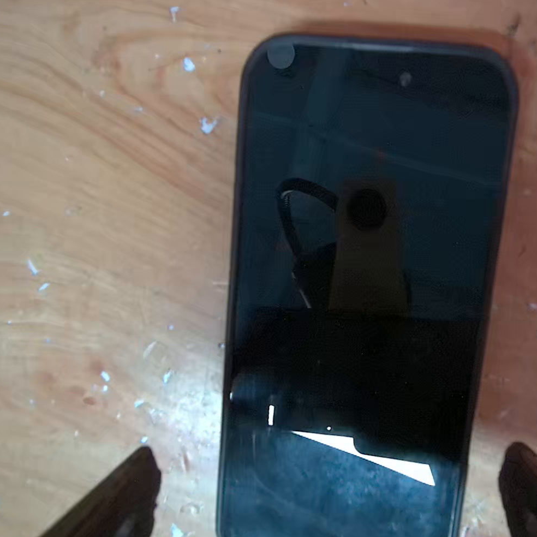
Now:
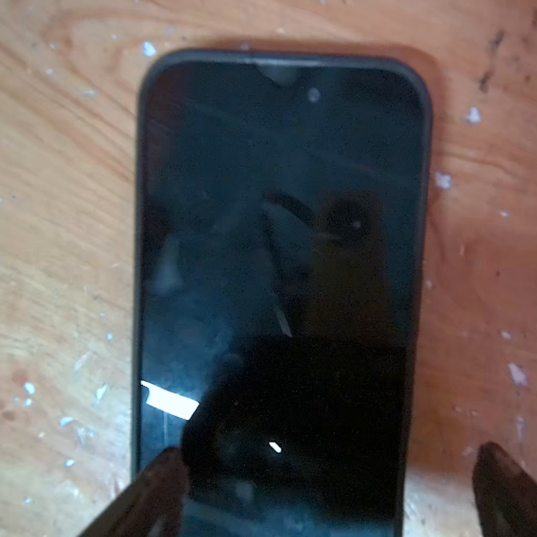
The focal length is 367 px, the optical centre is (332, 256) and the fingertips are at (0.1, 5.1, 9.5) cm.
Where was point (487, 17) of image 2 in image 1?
[503, 4]
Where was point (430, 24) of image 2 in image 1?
[448, 16]
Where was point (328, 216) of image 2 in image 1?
[355, 204]
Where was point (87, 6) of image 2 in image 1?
[130, 30]
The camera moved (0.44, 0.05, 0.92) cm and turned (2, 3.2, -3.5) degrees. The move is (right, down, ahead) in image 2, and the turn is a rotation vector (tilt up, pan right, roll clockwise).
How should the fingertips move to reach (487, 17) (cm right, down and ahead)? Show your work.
Match in image 1: (503, 4)
Lens distortion: small
Corrected for the turn = (503, 4) rotated by (-2, -3.2, 3.5) degrees = (489, 38)
Disparity in y = 38 - 17 = 21 px
Pixels from centre = 38 - 256 = -218 px
Depth = (focal length × move down - pixels from centre × move ahead) / disparity = (367 × 0.05 - (-218) × 0.92) / 21 = (18.35 - (-200.56)) / 21 = 218.91 / 21 = 10.4 cm
Right of the camera ≈ 4.4 cm
Down from the camera ≈ -6.3 cm
From the fingertips = (right, down, depth) - fingertips = (4.4, -6.3, 10.4) - (0.1, 5.1, 9.5) = (4.3, -11.4, 0.9) cm
Would closing now pinch that exact spot? no
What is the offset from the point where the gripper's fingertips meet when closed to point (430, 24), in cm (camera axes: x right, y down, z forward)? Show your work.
Match in image 1: (448, 16)
Lens distortion: small
Corrected for the turn = (448, 16) rotated by (-2, -3.2, 3.5) degrees = (437, 44)
Disparity in y = 44 - 24 = 20 px
Pixels from centre = 44 - 256 = -212 px
Depth = (focal length × move down - pixels from centre × move ahead) / disparity = (367 × 0.05 - (-212) × 0.92) / 20 = (18.35 - (-195.04)) / 20 = 213.39 / 20 = 10.7 cm
Right of the camera ≈ 2.8 cm
Down from the camera ≈ -6.3 cm
From the fingertips = (right, down, depth) - fingertips = (2.8, -6.3, 10.7) - (0.1, 5.1, 9.5) = (2.7, -11.4, 1.2) cm
Would closing now pinch that exact spot? no
